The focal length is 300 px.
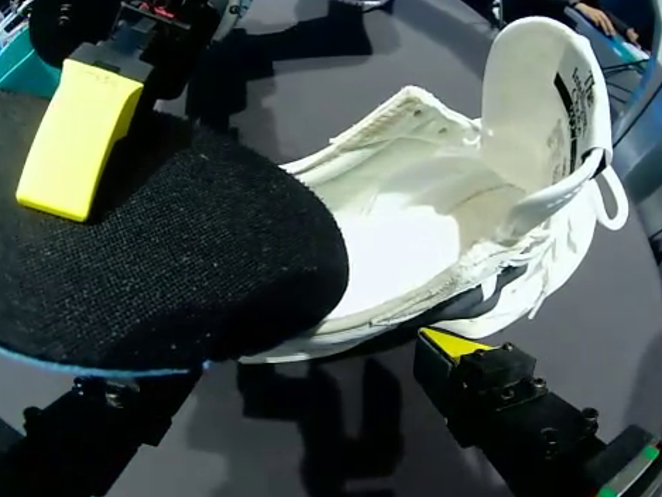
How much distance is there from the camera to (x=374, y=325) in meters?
0.103

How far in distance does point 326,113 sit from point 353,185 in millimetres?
140

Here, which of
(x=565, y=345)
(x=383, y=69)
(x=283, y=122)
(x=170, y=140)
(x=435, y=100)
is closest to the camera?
(x=170, y=140)

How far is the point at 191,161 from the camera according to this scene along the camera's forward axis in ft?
0.258

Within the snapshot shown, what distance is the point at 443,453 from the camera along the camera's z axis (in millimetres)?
154

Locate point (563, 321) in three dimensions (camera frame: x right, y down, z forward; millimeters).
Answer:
(186, 62, 180)

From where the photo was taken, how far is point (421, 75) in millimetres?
274

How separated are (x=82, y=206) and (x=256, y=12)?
0.459m

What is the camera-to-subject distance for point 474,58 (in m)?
0.292

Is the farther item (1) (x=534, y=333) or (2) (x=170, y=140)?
(1) (x=534, y=333)

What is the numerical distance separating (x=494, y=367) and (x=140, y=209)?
0.329 feet

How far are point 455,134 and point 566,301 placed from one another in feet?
0.597

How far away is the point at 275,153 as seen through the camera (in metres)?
0.236

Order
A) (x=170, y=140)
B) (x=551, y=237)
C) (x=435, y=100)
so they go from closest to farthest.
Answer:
(x=170, y=140) < (x=435, y=100) < (x=551, y=237)

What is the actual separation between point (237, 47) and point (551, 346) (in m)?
0.454

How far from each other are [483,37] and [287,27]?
28.7 cm

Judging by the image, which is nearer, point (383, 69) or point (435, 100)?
point (435, 100)

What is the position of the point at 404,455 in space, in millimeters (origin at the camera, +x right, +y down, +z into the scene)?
(48, 135, 156)

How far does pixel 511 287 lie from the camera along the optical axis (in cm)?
14.2

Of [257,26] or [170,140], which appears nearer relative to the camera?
[170,140]

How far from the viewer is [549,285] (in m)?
0.147

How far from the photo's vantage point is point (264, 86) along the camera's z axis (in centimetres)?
26.7

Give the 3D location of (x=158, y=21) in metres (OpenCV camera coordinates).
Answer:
(-0.067, -0.087, 0.076)
